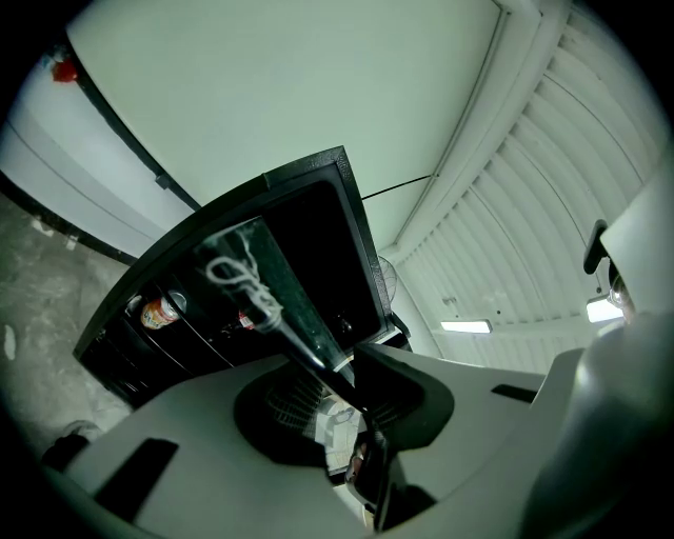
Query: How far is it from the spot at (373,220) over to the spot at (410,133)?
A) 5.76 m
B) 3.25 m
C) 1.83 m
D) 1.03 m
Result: D) 1.03 m
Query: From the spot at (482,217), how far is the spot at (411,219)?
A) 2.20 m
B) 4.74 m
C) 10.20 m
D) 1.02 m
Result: D) 1.02 m
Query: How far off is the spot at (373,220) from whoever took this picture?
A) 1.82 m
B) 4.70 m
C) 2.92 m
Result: A) 1.82 m
